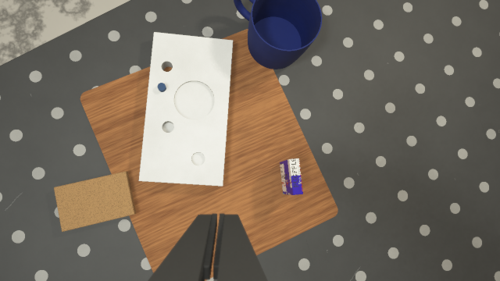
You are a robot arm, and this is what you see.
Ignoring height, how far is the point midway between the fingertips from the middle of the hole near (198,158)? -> 5 centimetres.
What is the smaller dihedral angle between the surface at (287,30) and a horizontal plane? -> 0°.
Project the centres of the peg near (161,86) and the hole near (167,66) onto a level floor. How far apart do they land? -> 3 centimetres.
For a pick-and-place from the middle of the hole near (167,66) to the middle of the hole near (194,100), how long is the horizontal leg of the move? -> 6 centimetres.
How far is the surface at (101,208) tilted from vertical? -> 90°.
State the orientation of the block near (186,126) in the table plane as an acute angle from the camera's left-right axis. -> 86°.
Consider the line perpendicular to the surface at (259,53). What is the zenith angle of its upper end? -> 87°.
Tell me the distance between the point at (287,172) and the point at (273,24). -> 21 centimetres.
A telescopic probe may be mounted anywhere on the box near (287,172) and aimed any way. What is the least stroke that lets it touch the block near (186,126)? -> 8 centimetres.
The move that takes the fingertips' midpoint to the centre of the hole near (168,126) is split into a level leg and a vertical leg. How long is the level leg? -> 10 centimetres.
